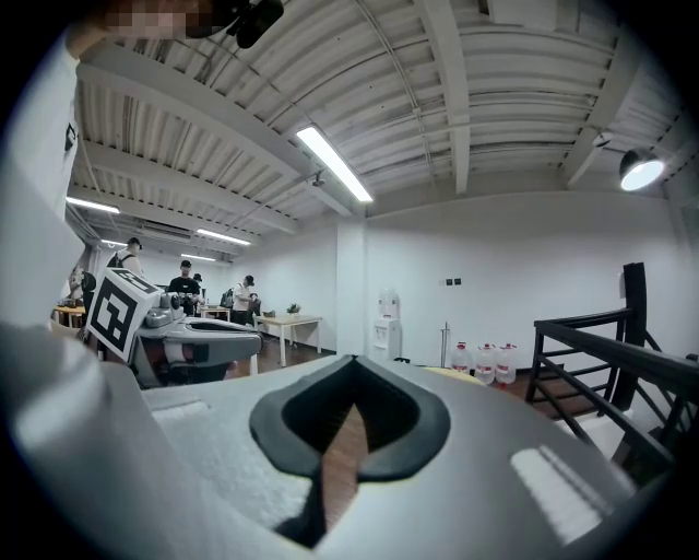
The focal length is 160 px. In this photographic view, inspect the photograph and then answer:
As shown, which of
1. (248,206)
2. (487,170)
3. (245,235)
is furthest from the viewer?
(245,235)

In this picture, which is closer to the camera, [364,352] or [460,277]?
[460,277]

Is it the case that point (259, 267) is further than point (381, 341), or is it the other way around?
point (259, 267)

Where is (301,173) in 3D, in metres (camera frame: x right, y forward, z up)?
(-0.625, 1.694, 1.194)

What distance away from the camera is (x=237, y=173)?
1.84 m

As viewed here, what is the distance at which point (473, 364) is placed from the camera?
1.76 metres

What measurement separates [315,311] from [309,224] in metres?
1.85

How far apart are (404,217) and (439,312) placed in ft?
5.00

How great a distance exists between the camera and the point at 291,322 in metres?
2.50

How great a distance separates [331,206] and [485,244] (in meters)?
2.29

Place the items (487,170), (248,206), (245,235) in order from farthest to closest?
1. (245,235)
2. (248,206)
3. (487,170)

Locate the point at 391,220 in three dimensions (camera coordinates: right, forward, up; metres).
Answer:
(0.586, 2.560, 0.893)

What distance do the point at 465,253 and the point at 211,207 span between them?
15.128 ft

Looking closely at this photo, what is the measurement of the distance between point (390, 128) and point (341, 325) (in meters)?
2.73

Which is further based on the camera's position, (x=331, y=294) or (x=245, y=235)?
(x=245, y=235)

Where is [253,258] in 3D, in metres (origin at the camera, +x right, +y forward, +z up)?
(-3.079, 4.513, 0.509)

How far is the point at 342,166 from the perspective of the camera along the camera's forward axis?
1.34m

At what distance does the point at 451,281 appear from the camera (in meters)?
2.08

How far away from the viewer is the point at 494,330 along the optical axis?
1721 mm

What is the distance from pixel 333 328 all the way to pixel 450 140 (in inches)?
129.64

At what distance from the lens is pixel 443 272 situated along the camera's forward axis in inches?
84.06

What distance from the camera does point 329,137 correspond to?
1.49 m

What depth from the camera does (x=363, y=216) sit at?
264.7 cm
